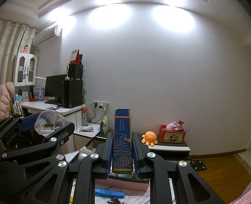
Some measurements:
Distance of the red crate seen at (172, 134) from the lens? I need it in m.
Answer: It's about 1.146 meters away.
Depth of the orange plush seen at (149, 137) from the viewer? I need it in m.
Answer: Depth: 1.108 meters.
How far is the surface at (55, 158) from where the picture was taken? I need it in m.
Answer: It's 0.061 meters away.
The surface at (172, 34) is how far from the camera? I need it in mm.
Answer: 1201 millimeters, roughly.
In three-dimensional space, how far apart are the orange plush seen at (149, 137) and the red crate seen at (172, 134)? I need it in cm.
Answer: About 30.7 centimeters apart.
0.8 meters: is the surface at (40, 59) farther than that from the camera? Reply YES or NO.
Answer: YES
